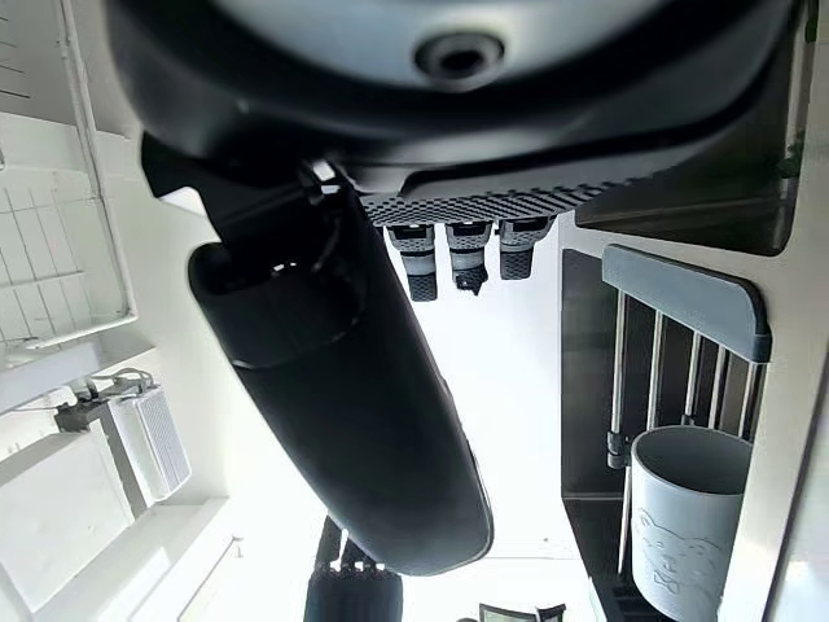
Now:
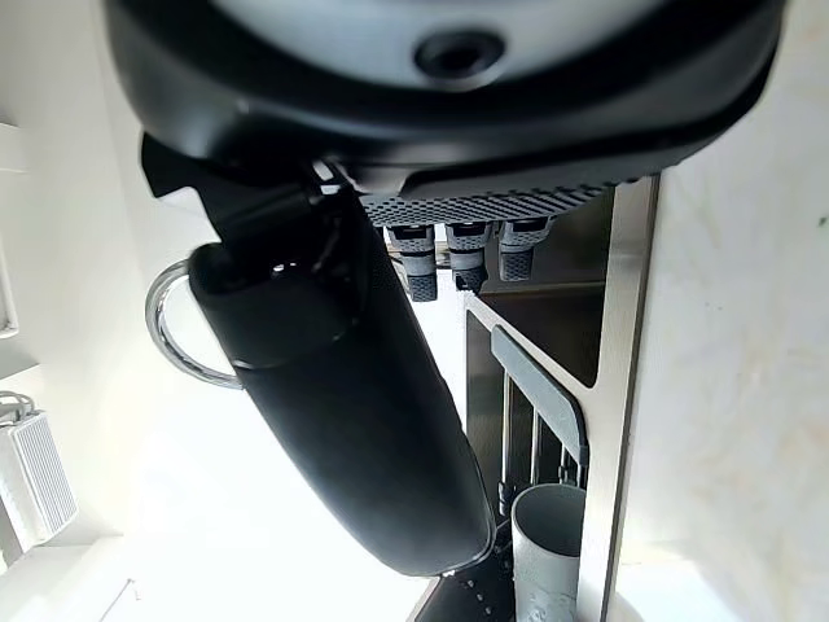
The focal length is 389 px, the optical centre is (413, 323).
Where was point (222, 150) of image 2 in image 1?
on the gripper
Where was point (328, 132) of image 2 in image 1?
on the gripper
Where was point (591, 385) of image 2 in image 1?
[777, 252]
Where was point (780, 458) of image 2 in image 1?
out of view
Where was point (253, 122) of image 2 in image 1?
on the gripper
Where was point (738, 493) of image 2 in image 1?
out of view
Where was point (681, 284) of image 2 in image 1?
out of view
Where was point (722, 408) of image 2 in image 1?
out of view
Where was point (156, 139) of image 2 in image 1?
on the gripper
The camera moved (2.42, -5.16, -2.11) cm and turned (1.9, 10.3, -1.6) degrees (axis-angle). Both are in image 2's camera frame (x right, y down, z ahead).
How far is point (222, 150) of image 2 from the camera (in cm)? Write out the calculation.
Same point in image 1: it moves with the camera, so can't triangulate
Depth ≈ 5.2 cm
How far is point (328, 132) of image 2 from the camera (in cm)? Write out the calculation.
Same point in image 1: it moves with the camera, so can't triangulate
Depth ≈ 4.9 cm
